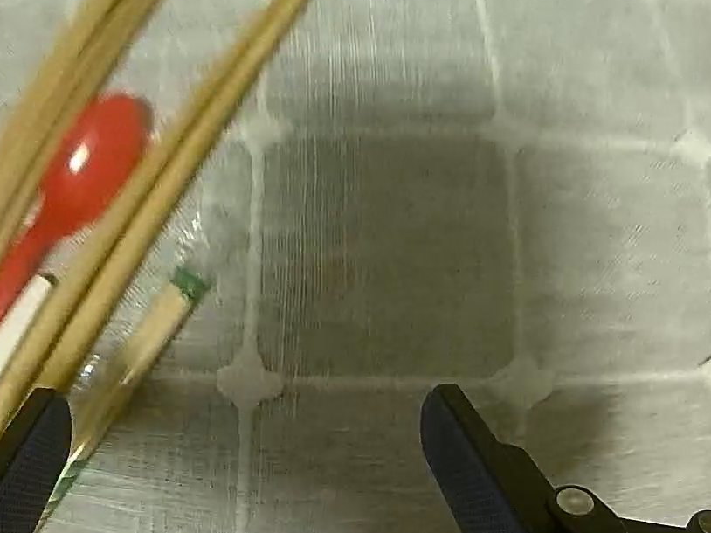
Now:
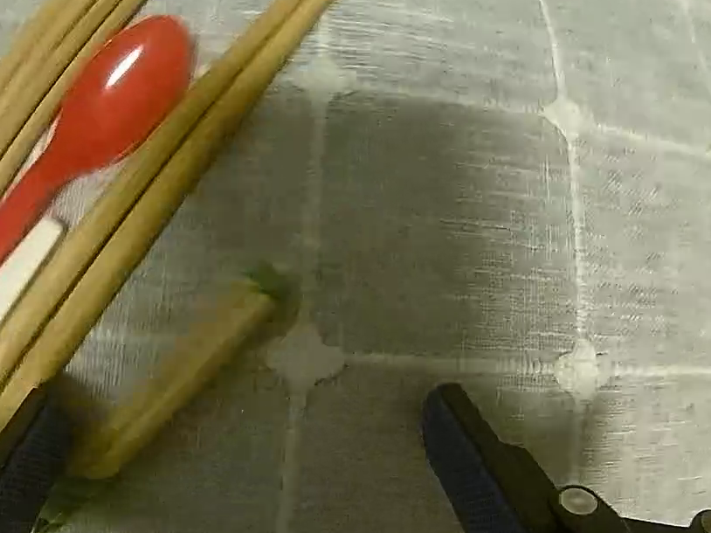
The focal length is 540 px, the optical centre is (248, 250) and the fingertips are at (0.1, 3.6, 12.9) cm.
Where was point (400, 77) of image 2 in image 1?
[335, 117]
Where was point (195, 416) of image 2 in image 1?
[162, 432]
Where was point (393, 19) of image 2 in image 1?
[330, 60]
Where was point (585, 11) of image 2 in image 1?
[530, 18]
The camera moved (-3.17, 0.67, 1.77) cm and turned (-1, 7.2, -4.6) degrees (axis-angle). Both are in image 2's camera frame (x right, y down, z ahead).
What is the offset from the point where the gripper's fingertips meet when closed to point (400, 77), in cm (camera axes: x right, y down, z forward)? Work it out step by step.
In image 1: (335, 117)
Lens distortion: significant, but it mostly cancels in the depth
Corrected for the turn = (335, 117) rotated by (1, -7.2, 4.6) degrees = (277, 113)
Shift in x = 277 - 400 = -123 px
Pixels from centre = 277 - 248 = 29 px
Depth = (focal length * move right - pixels from centre * move ahead) / shift = (540 * (-3.17) - 29 * 1.77) / (-123) = (-1711.8 - 51.33) / (-123) = -1763.13 / (-123) = 14.3 cm
Right of the camera: about 4.3 cm
Down from the camera: about -4.9 cm
Offset = (right, down, depth) - fingertips = (4.3, -4.9, 14.3) - (0.1, 3.6, 12.9) = (4.2, -8.5, 1.4) cm
Would the fingertips close on that exact spot? no
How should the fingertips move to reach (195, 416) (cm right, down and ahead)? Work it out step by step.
In image 1: (162, 432)
Lens distortion: small
Corrected for the turn = (162, 432) rotated by (1, -7.2, 4.6) degrees = (77, 416)
Shift in x = 77 - 195 = -118 px
Pixels from centre = 77 - 248 = -171 px
Depth = (focal length * move right - pixels from centre * move ahead) / shift = (540 * (-3.17) - (-171) * 1.77) / (-118) = (-1711.8 - (-302.67)) / (-118) = -1409.13 / (-118) = 11.9 cm
Right of the camera = (x - centre x) * depth / focal length = (195 - 248) * 11.9 / 540 = -1.2 cm
Down from the camera = (y - centre y) * depth / focal length = (416 - 250) * 11.9 / 540 = 3.7 cm
Offset = (right, down, depth) - fingertips = (-1.2, 3.7, 11.9) - (0.1, 3.6, 12.9) = (-1.3, 0.1, -1.0) cm
Would the fingertips close on that exact spot? yes
